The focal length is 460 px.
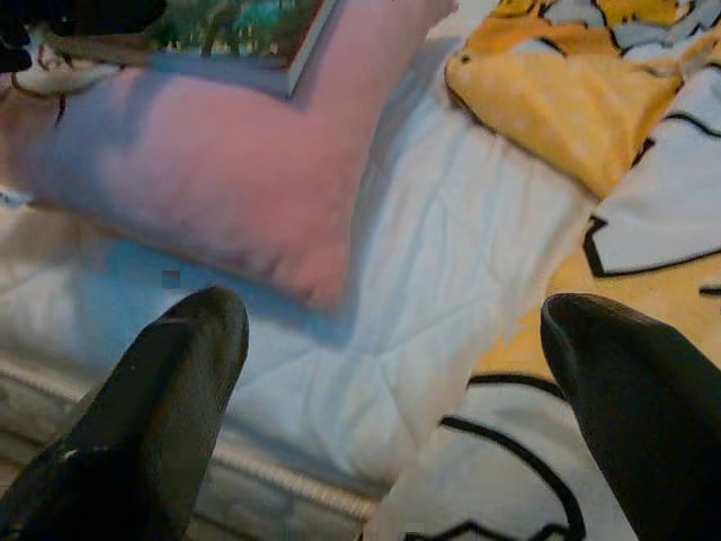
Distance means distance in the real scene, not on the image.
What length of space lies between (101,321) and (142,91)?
0.510ft

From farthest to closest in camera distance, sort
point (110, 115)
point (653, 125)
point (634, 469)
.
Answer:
point (653, 125) > point (110, 115) > point (634, 469)

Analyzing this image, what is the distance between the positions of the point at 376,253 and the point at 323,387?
9.1 cm

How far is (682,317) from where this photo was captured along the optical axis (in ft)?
0.660

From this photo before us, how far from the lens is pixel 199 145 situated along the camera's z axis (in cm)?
23.9

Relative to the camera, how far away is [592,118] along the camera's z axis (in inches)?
12.35

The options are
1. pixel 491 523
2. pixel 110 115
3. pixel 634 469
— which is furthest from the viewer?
pixel 110 115

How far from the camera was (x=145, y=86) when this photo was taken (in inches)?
10.04

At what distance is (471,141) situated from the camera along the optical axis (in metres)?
0.368

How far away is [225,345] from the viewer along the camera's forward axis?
9.0 cm

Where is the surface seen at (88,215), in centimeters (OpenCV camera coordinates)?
(-15.7, -3.1, 26.6)

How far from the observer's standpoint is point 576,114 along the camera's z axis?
32.0 centimetres

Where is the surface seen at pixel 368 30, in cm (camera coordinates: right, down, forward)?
(0.8, -16.1, 30.8)

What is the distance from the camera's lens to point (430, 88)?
0.420 metres

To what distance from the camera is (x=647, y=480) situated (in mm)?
72

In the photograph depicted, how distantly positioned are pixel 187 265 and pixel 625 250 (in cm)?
26.0

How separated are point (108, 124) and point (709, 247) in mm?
313

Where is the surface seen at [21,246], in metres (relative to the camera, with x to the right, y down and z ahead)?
(-0.261, -0.018, 0.357)

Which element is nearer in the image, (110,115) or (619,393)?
(619,393)

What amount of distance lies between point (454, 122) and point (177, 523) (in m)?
0.376

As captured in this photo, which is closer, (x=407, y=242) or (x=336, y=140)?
(x=336, y=140)

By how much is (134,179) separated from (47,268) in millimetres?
155

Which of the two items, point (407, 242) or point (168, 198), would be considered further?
point (407, 242)
